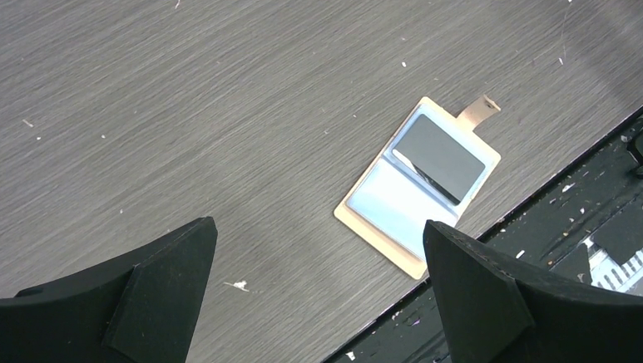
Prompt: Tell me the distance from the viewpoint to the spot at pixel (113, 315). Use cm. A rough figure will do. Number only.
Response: 8

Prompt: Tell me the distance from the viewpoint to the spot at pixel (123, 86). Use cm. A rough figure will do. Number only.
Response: 34

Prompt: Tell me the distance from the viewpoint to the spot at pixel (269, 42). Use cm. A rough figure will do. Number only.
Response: 37

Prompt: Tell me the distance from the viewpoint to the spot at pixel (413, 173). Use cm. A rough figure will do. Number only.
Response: 35

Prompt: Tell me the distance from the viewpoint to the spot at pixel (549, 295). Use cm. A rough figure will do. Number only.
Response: 7

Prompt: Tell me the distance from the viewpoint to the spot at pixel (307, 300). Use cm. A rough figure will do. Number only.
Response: 33

